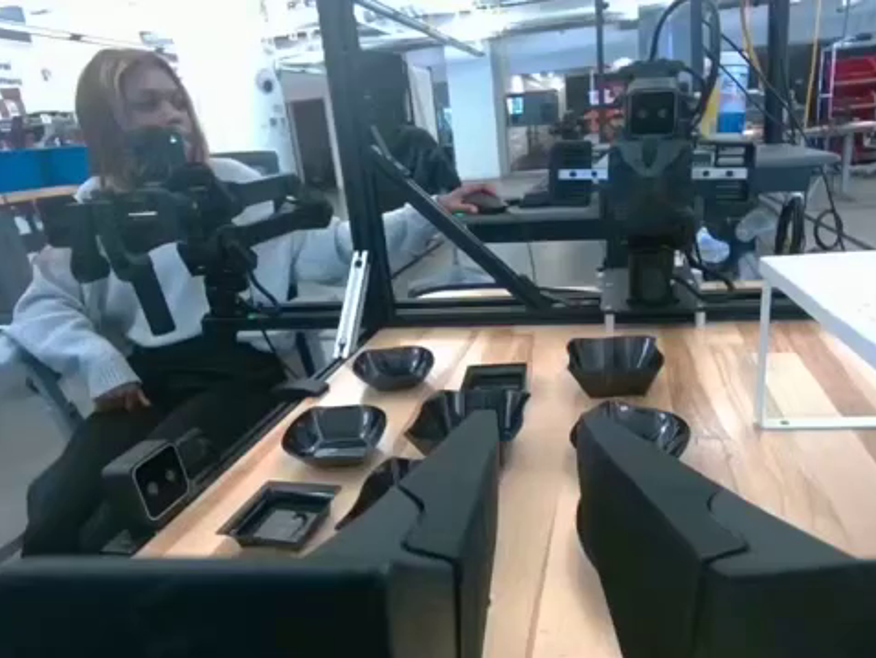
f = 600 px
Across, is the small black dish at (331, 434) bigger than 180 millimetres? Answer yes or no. No
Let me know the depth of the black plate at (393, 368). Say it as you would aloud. Six hundred thirty-seven millimetres
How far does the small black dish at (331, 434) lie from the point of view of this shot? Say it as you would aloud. Five hundred fifteen millimetres
